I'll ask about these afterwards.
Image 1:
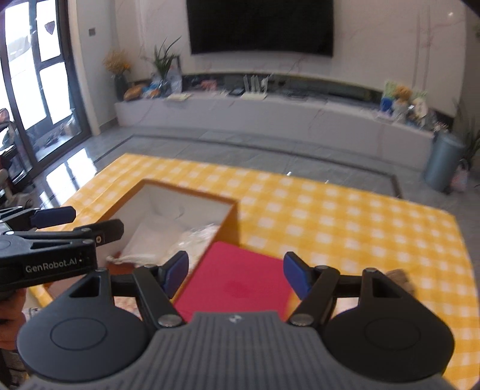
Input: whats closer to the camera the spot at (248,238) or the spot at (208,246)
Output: spot at (208,246)
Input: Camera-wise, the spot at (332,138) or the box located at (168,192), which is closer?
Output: box located at (168,192)
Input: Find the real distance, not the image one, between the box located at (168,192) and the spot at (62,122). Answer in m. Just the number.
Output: 2.9
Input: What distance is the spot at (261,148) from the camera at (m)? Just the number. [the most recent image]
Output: 1.6
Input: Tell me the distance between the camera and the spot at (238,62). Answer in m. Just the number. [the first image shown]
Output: 1.6
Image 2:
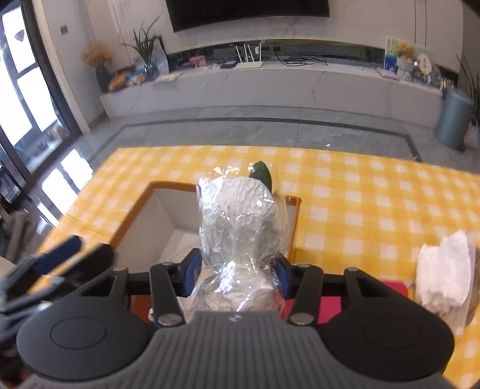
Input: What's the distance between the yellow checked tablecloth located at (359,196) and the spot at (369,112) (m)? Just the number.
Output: 1.3
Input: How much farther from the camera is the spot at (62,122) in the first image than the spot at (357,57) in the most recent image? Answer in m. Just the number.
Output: 0.9
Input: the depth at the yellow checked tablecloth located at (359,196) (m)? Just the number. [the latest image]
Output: 0.4
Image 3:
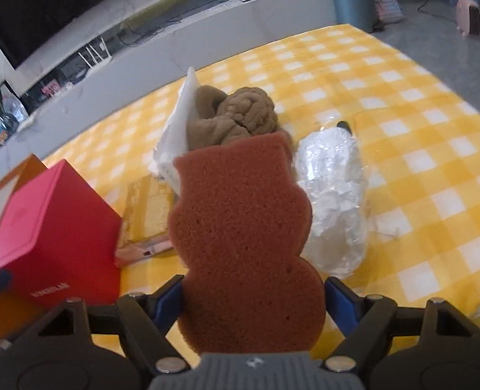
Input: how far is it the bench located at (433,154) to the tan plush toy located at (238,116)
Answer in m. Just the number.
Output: 0.2
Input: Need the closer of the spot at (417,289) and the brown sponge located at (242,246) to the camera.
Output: brown sponge located at (242,246)
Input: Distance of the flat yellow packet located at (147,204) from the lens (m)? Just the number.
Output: 0.3
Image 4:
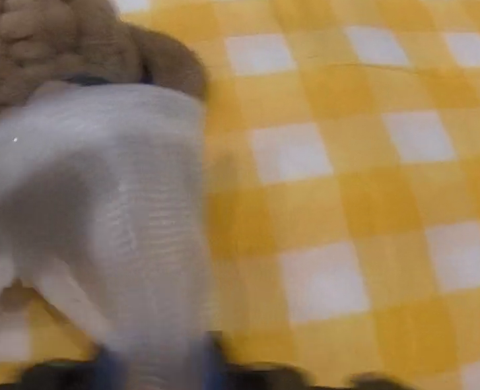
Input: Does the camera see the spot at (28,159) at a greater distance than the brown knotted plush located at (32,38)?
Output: nope
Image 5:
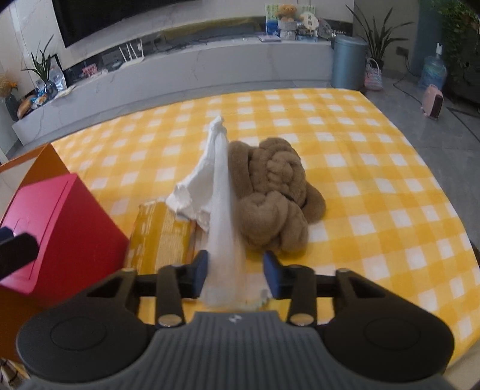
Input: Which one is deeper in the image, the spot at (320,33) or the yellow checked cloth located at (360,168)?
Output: spot at (320,33)
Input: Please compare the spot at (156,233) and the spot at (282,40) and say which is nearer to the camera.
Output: spot at (156,233)
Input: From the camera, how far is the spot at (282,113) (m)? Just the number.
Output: 0.4
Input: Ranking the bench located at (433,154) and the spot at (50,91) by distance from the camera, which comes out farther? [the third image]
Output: spot at (50,91)
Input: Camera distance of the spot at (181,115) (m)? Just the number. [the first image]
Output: 1.9
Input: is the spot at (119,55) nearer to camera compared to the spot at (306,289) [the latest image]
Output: nope
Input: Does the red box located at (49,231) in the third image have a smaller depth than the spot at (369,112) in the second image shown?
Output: yep
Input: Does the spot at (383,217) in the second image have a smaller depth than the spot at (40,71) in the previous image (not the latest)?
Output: nope
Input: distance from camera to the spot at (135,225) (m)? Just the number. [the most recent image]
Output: 0.2
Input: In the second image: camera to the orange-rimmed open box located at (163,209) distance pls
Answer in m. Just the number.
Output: 0.3
